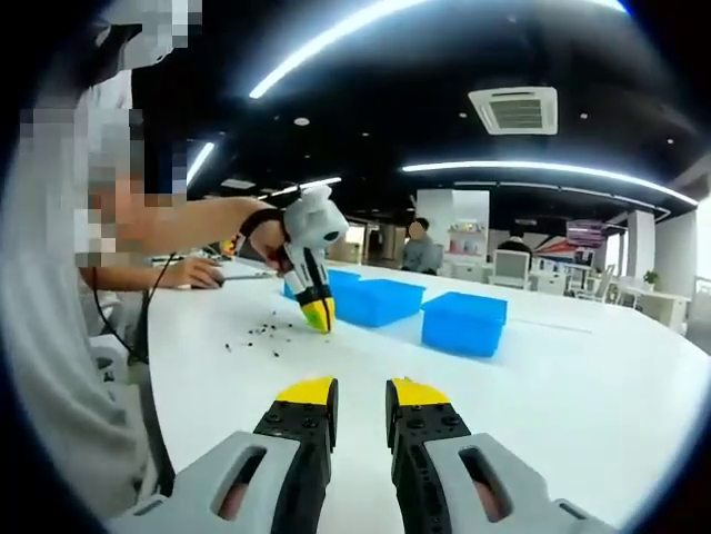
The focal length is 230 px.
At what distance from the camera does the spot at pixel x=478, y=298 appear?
The estimated depth of the spot at pixel x=478, y=298 from the camera is 0.41 m.
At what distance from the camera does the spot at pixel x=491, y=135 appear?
The estimated depth of the spot at pixel x=491, y=135 from the camera is 2.41 m.
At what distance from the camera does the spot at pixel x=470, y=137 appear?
The estimated depth of the spot at pixel x=470, y=137 from the camera is 2.64 m.
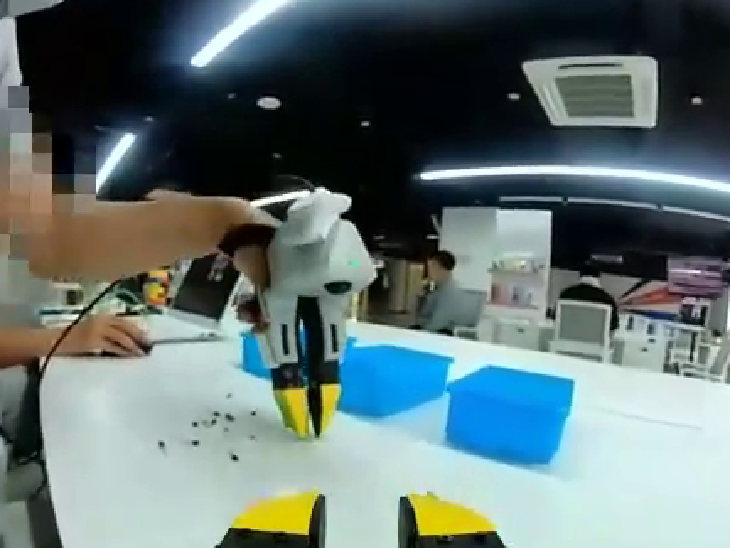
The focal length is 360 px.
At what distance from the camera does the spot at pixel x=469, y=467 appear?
The estimated depth of the spot at pixel x=469, y=467 from the camera is 0.25 m.
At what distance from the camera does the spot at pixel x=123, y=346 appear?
The estimated depth of the spot at pixel x=123, y=346 from the camera is 0.48 m.
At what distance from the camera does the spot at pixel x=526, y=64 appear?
The estimated depth of the spot at pixel x=526, y=64 from the camera is 1.86 m.
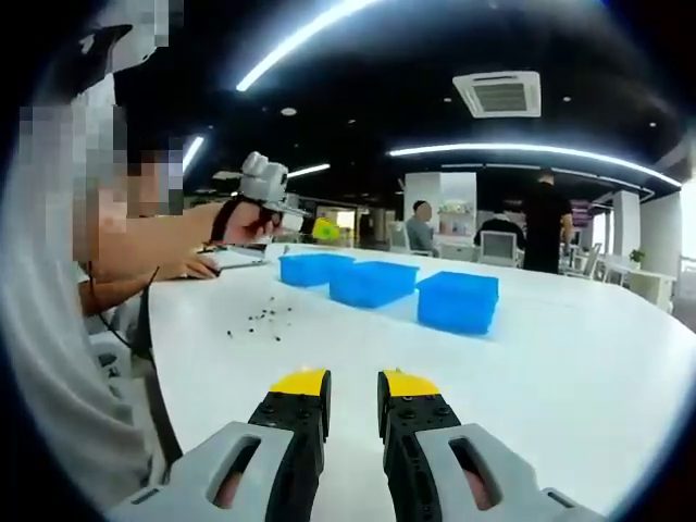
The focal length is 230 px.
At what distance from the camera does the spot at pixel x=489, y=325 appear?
The estimated depth of the spot at pixel x=489, y=325 from the camera is 0.29 m.
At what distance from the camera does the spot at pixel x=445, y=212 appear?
The estimated depth of the spot at pixel x=445, y=212 from the camera is 3.85 m.
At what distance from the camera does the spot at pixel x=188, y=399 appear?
The estimated depth of the spot at pixel x=188, y=399 from the camera is 0.12 m.
